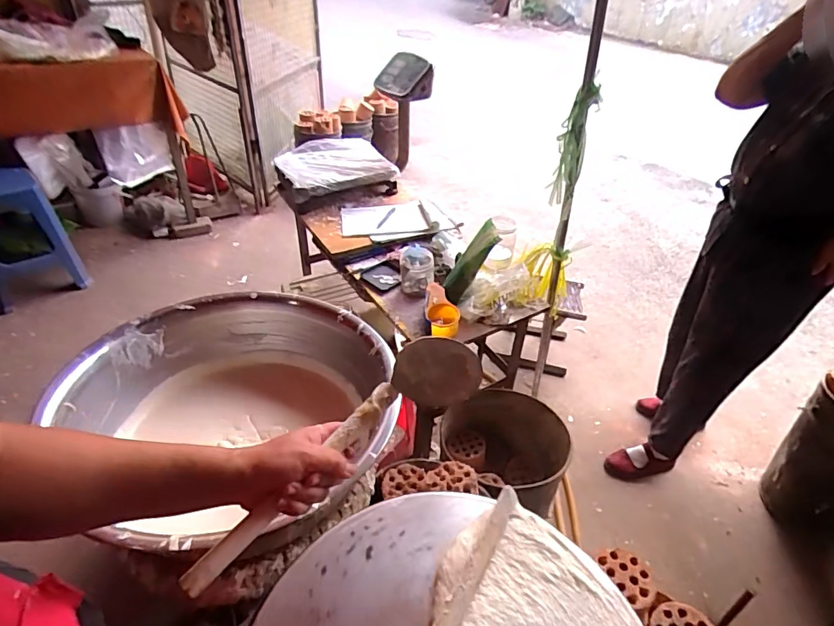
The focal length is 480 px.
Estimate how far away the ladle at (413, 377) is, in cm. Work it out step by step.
Edge pixels: (179, 584), (480, 361)
Physical size ≈ 37.6 cm
Apparent size = √((480 − 179)² + (584 − 361)²) = 375 px
Distance from the camera = focal length × physical size ÷ apparent size = 480 × 37.6 ÷ 375 = 48.1 cm
